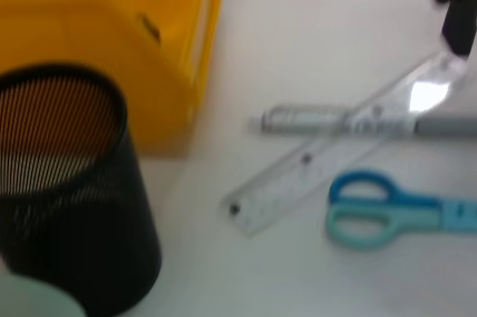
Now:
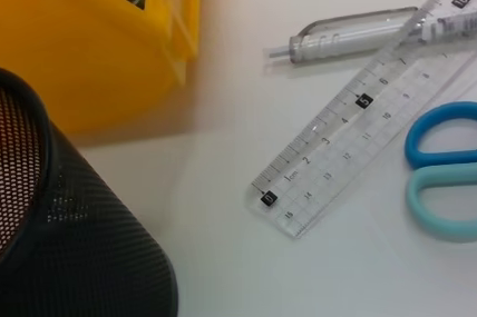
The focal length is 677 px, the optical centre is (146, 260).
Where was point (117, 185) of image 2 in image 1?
hidden
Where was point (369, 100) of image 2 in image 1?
[309, 159]
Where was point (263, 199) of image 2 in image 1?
[231, 209]
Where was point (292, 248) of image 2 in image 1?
[246, 242]
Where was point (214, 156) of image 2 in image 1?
[199, 177]
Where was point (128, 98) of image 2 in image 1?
[148, 125]
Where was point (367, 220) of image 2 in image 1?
[298, 232]
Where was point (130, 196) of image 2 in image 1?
hidden
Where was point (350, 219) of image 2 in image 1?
[287, 230]
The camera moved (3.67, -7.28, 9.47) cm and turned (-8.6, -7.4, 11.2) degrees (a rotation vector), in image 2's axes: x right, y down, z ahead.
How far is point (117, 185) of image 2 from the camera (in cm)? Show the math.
Match in image 1: hidden, so can't triangulate
Estimated depth ≈ 29.5 cm
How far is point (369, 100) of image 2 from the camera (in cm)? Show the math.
Match in image 1: (309, 159)
Lens distortion: small
With the camera's turn undone = (309, 159) rotated by (8.6, 7.4, -11.2) degrees = (378, 4)
Shift in y = 4 - 100 = -96 px
Pixels from centre = 4 - 260 = -256 px
Depth = (focal length · move down - pixels from centre · move ahead) / shift = (677 · (-7.28) - (-256) · 9.47) / (-96) = (-4928.56 - (-2424.32)) / (-96) = -2504.24 / (-96) = 26.1 cm
